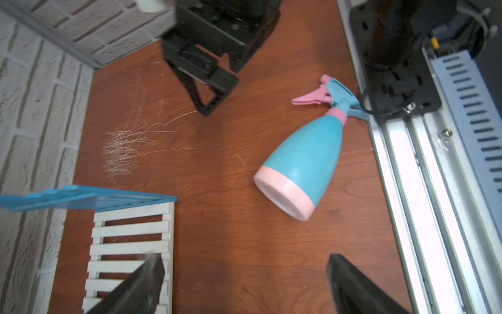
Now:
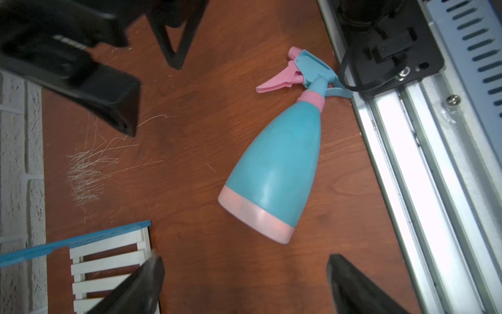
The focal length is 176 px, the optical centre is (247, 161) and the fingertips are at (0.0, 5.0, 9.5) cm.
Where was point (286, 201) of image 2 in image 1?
[312, 183]
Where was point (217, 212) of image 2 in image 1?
[241, 197]
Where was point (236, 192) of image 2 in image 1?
[274, 169]
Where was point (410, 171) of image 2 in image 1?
[409, 184]
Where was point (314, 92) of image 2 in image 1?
[339, 110]
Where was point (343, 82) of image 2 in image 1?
[362, 106]
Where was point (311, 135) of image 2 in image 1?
[335, 140]
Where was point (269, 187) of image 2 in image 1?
[300, 170]
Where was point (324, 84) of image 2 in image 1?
[347, 105]
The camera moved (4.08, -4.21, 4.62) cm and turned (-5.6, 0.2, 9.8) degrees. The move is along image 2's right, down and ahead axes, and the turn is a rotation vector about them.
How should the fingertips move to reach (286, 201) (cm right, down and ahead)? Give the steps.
Same point in image 1: (312, 183)
Lens distortion: small
Without the rotation = (312, 183) rotated by (5.6, -0.2, -9.8) degrees = (312, 155)
Disparity in y = 155 - 201 = -46 px
Pixels from centre = 155 - 161 = -6 px
Depth = (focal length * move down - pixels from centre * move ahead) / disparity = (176 * (-4.21) - (-6) * 4.62) / (-46) = (-740.96 - (-27.72)) / (-46) = -713.24 / (-46) = 15.5 cm
Right of the camera ≈ 3.4 cm
Down from the camera ≈ 3.2 cm
From the fingertips = (right, down, depth) - fingertips = (3.4, 3.2, 15.5) - (0.0, 5.0, 9.5) = (3.4, -1.8, 6.0) cm
If I closed now, would that point be between the fingertips? no
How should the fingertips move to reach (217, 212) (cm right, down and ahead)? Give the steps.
Same point in image 1: (241, 197)
Lens distortion: small
Without the rotation = (241, 197) rotated by (5.6, -0.2, -9.8) degrees = (245, 180)
Disparity in y = 180 - 212 = -32 px
Pixels from centre = 180 - 161 = 19 px
Depth = (focal length * move down - pixels from centre * move ahead) / disparity = (176 * (-4.21) - 19 * 4.62) / (-32) = (-740.96 - 87.78) / (-32) = -828.74 / (-32) = 25.9 cm
Right of the camera ≈ -4.4 cm
Down from the camera ≈ 7.0 cm
From the fingertips = (right, down, depth) - fingertips = (-4.4, 7.0, 25.9) - (0.0, 5.0, 9.5) = (-4.4, 2.0, 16.4) cm
If I closed now, would that point be between the fingertips? no
